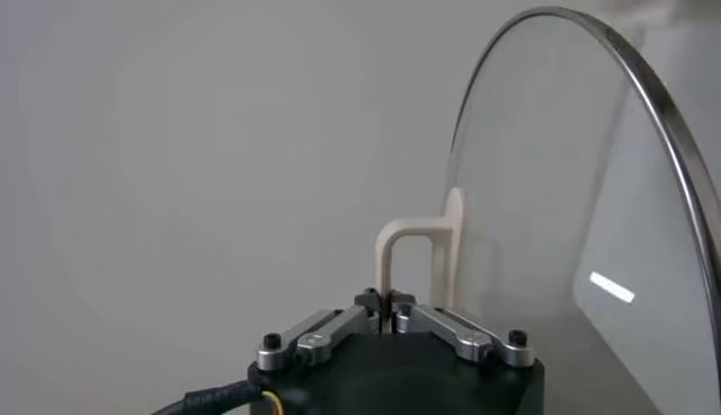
pixel (362, 221) compared to pixel (199, 355), nearer	Pixel (362, 221).
lens-to-pixel (270, 155) distance	59.7 cm.
Euclidean pixel (377, 32)–pixel (210, 343)	64.9 cm.
greater camera distance (pixel (180, 230), pixel (377, 32))	Pixel (180, 230).
point-to-point distance pixel (362, 221)–pixel (248, 332)	32.8 cm.
